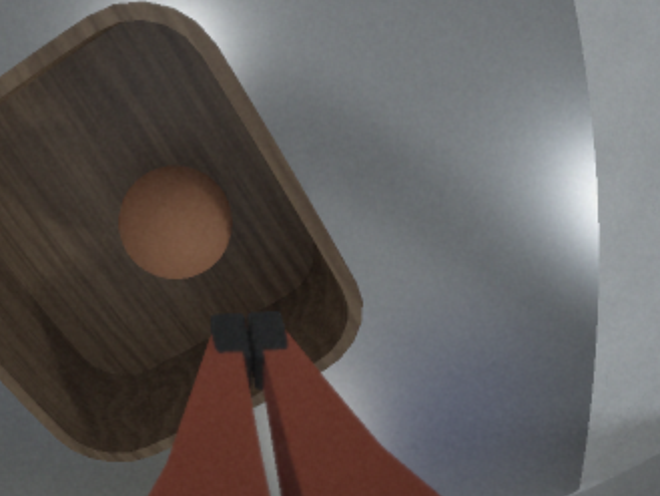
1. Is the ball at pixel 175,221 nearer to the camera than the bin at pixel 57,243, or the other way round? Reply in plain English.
Checking the bin at pixel 57,243 against the ball at pixel 175,221, the one with less depth is the ball.
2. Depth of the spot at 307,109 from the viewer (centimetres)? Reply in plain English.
The z-distance from the camera to the spot at 307,109 is 21.0cm.
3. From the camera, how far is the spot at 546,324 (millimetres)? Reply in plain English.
Measured from the camera, the spot at 546,324 is 291mm away.
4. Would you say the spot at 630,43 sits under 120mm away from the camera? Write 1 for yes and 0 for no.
0
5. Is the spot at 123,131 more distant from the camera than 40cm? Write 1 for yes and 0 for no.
0
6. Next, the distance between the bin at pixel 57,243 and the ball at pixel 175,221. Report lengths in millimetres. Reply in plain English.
The Euclidean distance from the bin at pixel 57,243 to the ball at pixel 175,221 measures 66mm.
